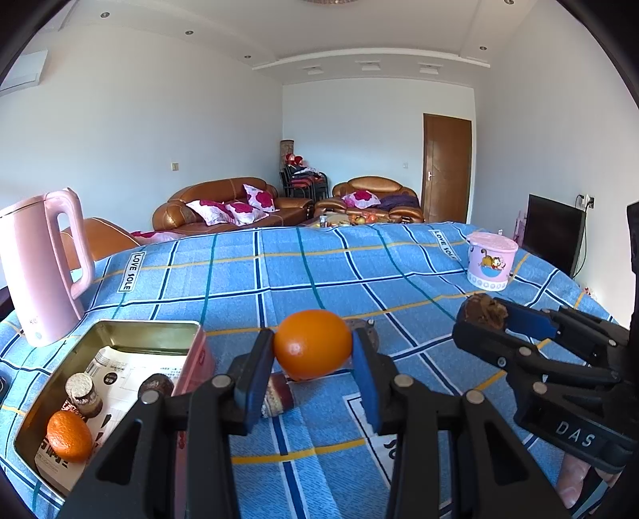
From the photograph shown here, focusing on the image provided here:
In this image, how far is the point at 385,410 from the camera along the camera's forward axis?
2.69 inches

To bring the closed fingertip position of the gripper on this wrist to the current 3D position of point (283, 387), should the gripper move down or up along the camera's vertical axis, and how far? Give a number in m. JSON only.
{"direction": "down", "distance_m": 0.049}

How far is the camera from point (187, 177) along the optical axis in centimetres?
245.5

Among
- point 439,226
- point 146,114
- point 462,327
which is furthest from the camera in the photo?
point 146,114

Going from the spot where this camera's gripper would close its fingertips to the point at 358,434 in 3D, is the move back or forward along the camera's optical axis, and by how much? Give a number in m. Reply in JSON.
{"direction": "forward", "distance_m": 0.021}

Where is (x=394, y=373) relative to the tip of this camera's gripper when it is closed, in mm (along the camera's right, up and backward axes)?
(32, -4, 46)

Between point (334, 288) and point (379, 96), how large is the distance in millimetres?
4435

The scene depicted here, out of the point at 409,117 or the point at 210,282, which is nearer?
the point at 210,282

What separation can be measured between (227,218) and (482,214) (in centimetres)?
377.3

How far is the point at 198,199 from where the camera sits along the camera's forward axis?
2.320 meters

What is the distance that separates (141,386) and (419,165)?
173.78 inches

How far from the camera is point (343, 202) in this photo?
11.113ft

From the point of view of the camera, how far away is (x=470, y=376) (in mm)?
187

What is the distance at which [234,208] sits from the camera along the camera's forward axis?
7.998 ft

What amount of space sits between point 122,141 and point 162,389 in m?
2.562

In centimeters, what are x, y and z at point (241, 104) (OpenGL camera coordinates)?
(-106.6, 254.5, -293.4)

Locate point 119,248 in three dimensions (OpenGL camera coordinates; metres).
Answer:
(-0.858, 0.107, -0.835)

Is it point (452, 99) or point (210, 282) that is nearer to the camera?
point (210, 282)

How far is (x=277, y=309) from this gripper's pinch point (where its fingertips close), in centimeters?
18.2

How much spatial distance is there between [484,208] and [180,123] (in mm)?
4459

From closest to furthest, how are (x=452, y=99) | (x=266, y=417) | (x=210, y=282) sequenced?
(x=266, y=417)
(x=210, y=282)
(x=452, y=99)

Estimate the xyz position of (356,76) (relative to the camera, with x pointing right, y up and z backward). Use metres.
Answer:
(0.777, 3.476, -3.232)

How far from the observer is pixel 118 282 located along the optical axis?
327mm

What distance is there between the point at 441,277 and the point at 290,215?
8.902 ft

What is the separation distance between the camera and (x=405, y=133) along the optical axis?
3.458 meters

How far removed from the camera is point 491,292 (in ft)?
1.135

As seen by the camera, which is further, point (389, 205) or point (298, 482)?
point (389, 205)
